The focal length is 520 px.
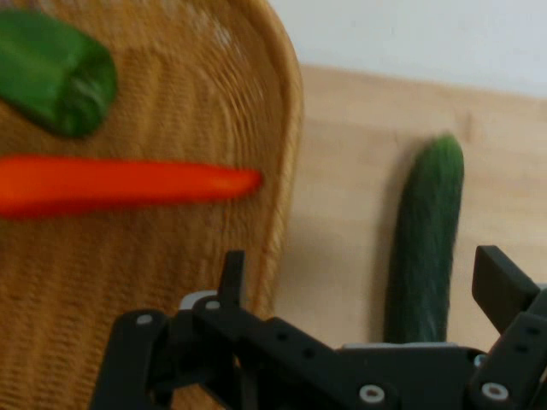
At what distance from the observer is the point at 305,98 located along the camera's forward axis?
0.379m

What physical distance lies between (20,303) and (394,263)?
238 millimetres

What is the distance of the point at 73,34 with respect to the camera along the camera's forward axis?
0.315 m

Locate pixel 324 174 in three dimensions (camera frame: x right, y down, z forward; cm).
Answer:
(3.5, -2.1, 36.3)

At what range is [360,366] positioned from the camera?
0.335 feet

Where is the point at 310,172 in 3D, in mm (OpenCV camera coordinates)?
(26, -22, 364)

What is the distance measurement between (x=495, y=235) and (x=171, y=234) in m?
0.218

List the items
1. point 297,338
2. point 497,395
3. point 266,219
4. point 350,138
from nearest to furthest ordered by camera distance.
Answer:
point 497,395 → point 297,338 → point 266,219 → point 350,138

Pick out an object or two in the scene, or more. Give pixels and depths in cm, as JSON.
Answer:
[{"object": "red-orange vegetable", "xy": [128, 184], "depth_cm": 32.7}]

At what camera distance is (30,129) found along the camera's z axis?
14.28 inches

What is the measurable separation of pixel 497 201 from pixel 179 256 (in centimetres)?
21.9

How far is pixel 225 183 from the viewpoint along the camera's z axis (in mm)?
333

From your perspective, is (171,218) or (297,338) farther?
(171,218)

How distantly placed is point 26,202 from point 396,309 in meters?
0.233

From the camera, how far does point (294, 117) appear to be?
29.2cm

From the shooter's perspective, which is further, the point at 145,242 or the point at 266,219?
the point at 145,242

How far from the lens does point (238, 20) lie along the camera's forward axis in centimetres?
34.2

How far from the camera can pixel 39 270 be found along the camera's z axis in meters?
0.339
